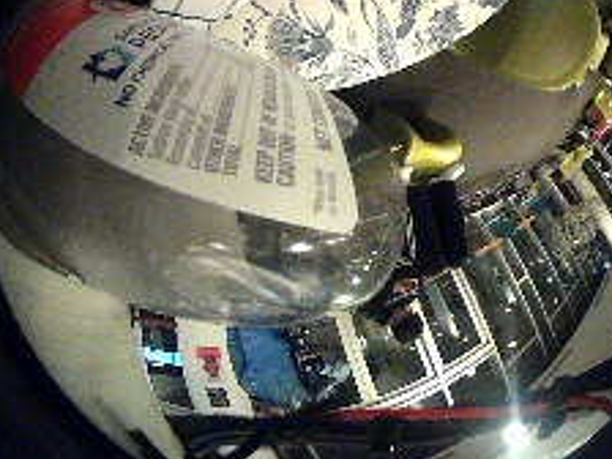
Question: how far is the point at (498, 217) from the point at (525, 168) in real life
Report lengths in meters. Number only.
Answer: 1.11

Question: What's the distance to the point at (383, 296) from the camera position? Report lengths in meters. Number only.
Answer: 1.51

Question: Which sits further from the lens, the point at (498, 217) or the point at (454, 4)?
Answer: point at (498, 217)

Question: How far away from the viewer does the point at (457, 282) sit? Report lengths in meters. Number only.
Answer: 2.92

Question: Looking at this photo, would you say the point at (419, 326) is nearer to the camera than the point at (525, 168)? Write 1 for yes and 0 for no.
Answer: 1

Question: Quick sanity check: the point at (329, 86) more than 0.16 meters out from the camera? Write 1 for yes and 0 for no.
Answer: 1

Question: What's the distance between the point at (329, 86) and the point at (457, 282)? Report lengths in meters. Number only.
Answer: 3.77

